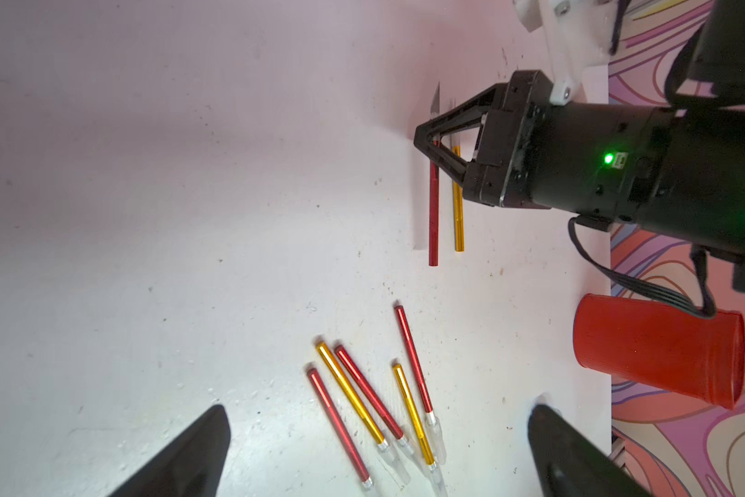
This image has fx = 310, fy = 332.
Range to the red cup? (Unit: mm)
381
Which direction, left or right, aligns the end effector with the red cup?
right
